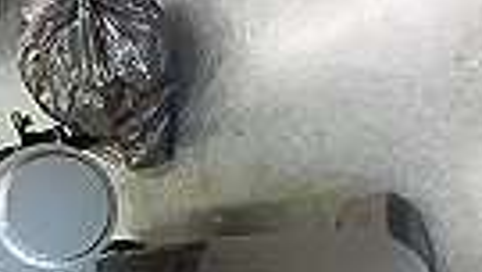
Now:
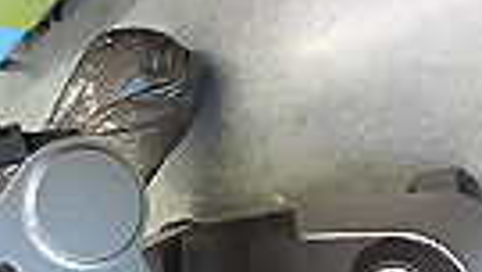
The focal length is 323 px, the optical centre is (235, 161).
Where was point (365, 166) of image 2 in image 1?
[302, 184]
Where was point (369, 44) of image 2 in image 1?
[303, 47]
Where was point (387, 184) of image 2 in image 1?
[325, 205]
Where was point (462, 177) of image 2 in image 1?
[396, 204]
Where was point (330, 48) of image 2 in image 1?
[263, 50]
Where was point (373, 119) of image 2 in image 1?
[309, 132]
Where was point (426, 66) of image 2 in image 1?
[362, 72]
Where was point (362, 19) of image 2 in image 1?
[295, 18]
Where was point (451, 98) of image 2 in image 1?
[389, 109]
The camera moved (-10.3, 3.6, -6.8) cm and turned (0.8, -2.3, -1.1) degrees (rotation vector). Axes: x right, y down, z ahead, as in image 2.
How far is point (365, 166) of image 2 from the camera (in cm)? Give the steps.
Match in image 1: (302, 184)
Lens distortion: small
Corrected for the turn = (302, 184) rotated by (-0.8, 2.3, 1.1) degrees = (315, 190)
Disparity in x = 315 − 365 = -50 px
Pixels from centre = 315 − 235 = 80 px
Depth = (focal length × move right − pixels from centre × move ahead) / disparity = (323 × (-10.3) − 80 × (-6.8)) / (-50) = (-3326.9 − (-544)) / (-50) = -2782.9 / (-50) = 55.7 cm
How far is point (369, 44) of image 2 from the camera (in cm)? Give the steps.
Match in image 1: (303, 47)
Lens distortion: small
Corrected for the turn = (303, 47) rotated by (-0.8, 2.3, 1.1) degrees = (318, 52)
Disparity in x = 318 − 369 = -51 px
Pixels from centre = 318 − 235 = 83 px
Depth = (focal length × move right − pixels from centre × move ahead) / disparity = (323 × (-10.3) − 83 × (-6.8)) / (-51) = (-3326.9 − (-564.4)) / (-51) = -2762.5 / (-51) = 54.2 cm
